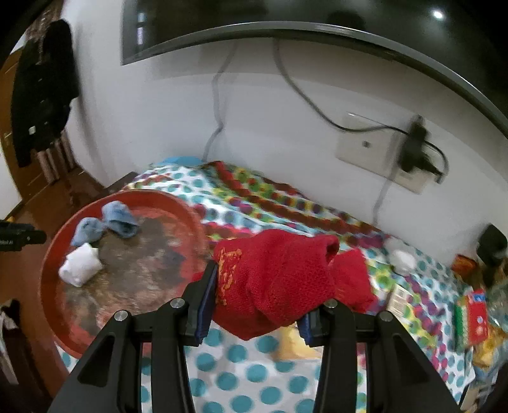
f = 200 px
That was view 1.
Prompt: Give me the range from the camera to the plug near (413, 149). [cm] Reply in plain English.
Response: Maybe 19.2 cm.

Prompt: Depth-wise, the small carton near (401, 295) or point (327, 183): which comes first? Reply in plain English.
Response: Going with the small carton near (401, 295).

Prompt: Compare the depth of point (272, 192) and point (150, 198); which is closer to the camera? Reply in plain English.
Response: Going with point (150, 198).

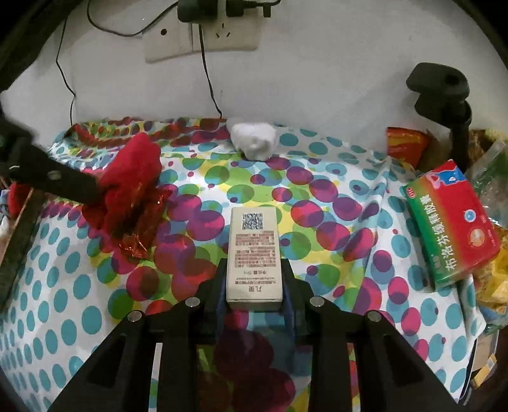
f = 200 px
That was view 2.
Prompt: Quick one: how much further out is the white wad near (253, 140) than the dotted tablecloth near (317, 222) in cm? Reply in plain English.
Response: Approximately 2.7 cm.

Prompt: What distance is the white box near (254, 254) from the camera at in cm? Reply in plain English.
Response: About 10.5 cm.

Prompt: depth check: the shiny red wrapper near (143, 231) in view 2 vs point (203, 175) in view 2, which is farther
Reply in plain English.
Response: It's point (203, 175) in view 2.

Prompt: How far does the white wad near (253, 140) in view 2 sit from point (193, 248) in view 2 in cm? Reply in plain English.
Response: Straight line: 11.6 cm.

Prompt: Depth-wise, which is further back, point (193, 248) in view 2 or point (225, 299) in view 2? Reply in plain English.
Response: Point (193, 248) in view 2, it's more distant.

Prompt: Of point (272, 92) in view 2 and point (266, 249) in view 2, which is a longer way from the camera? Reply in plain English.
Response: Point (272, 92) in view 2 is further away.

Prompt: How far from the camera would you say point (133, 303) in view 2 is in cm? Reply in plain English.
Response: 11.0 cm.

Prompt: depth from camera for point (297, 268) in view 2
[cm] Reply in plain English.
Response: 13.0 cm from the camera.

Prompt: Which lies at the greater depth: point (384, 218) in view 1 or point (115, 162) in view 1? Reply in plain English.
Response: Point (115, 162) in view 1, by depth.

